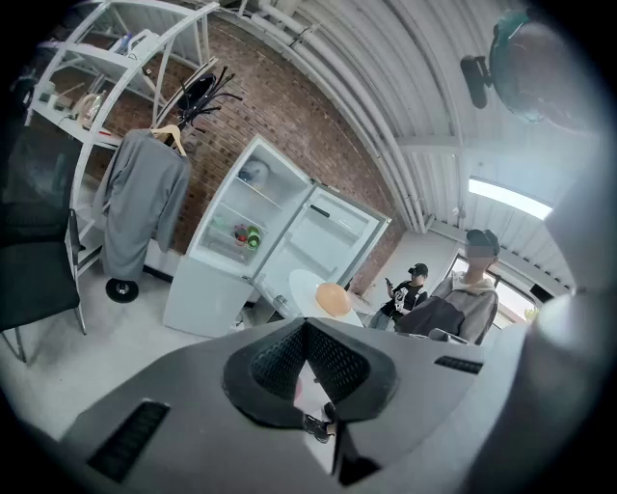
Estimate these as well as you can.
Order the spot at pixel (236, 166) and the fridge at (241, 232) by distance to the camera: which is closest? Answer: spot at pixel (236, 166)
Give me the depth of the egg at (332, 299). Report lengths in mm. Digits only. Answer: 199
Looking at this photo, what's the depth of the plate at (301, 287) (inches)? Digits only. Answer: 7.9
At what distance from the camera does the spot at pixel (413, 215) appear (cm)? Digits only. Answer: 217.4
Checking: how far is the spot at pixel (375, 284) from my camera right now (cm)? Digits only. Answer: 271.7
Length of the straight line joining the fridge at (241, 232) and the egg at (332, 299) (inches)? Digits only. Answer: 36.2
